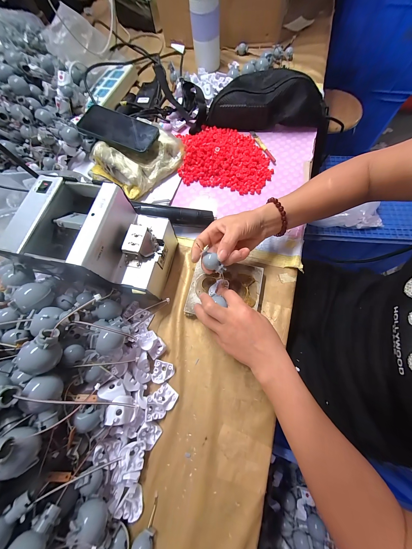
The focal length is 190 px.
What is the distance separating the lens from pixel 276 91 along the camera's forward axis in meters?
0.445

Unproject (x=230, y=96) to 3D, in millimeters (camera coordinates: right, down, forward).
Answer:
(59, -424, 459)

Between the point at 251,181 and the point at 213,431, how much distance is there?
0.460 meters

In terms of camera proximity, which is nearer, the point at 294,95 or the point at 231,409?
the point at 231,409

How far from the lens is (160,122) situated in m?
0.547

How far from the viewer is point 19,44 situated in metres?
0.730

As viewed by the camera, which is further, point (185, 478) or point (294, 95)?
point (294, 95)

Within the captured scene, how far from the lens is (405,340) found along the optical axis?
0.200m

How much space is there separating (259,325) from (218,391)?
0.135 metres

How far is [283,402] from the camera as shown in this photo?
22.2 cm

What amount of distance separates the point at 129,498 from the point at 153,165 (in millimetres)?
564

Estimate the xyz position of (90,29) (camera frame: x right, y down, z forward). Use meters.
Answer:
(-0.368, -0.780, 0.614)

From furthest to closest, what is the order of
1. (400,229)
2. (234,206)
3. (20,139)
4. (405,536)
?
(400,229)
(20,139)
(234,206)
(405,536)

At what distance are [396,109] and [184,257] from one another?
1.892 m

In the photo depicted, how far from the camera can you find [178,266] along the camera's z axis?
0.373 meters

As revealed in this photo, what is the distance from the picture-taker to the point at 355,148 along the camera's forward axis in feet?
4.901

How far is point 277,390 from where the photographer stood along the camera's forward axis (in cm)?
22.4

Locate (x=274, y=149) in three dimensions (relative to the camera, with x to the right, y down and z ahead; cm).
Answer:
(16.5, -30.0, 46.3)

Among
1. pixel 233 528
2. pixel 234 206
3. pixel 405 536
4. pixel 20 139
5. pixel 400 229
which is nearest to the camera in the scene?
pixel 405 536

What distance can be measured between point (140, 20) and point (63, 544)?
1.519m

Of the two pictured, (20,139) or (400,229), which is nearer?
(20,139)

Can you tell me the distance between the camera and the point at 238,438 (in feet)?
0.900

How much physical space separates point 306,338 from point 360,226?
719 mm
